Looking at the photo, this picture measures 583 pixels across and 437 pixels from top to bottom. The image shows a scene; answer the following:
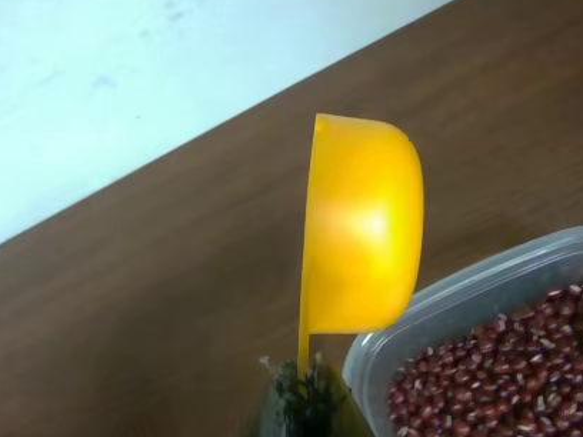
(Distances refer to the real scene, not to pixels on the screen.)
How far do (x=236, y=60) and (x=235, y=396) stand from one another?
291mm

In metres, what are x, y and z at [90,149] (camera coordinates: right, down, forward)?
(-0.200, -0.069, 0.471)

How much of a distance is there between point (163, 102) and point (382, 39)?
0.220 metres

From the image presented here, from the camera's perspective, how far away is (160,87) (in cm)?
43.7

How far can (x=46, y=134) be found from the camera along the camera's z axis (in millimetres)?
447

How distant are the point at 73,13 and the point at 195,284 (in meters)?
0.237

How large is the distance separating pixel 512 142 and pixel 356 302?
27.4 cm

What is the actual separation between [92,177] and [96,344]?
18.5 centimetres

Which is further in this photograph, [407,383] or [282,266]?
[282,266]

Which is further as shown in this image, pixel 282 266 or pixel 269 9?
pixel 269 9

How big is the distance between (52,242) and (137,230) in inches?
4.61

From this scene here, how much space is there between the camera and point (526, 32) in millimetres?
377

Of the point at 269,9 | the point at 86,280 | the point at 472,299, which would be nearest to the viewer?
the point at 472,299

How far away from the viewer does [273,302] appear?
34.7 centimetres

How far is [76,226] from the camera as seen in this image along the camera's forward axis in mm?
498

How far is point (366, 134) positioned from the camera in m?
0.117

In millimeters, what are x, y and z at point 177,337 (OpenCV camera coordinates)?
(-88, 93, 367)

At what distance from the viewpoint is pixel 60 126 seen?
1.458 feet

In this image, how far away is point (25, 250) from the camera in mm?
513

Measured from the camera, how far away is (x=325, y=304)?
4.34 inches

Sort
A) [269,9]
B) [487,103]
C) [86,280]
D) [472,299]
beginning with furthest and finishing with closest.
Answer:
[86,280], [269,9], [487,103], [472,299]

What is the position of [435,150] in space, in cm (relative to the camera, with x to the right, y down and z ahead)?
(11.2, -5.3, 35.5)

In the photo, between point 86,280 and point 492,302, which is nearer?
point 492,302
